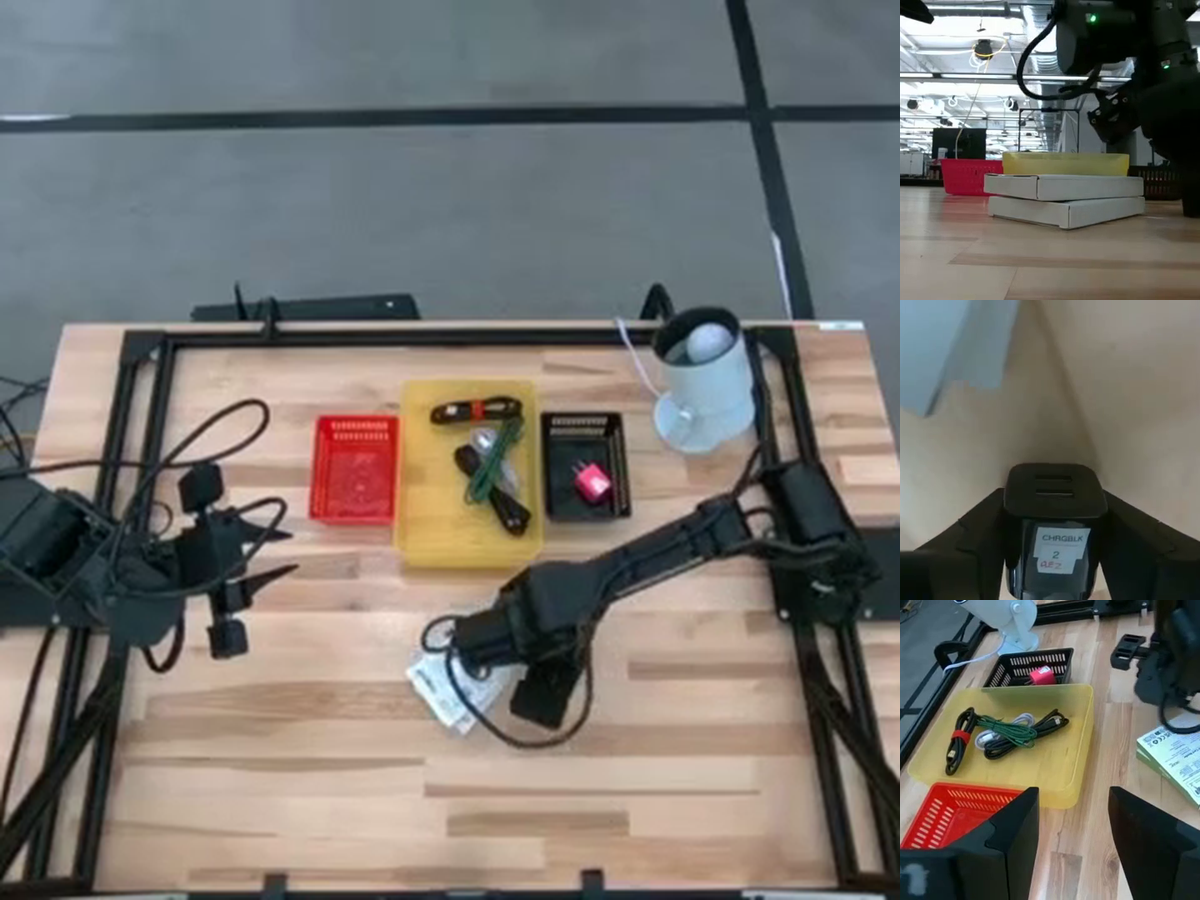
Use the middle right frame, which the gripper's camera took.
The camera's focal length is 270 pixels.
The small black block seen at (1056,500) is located 26mm from the end effector's fingertips.
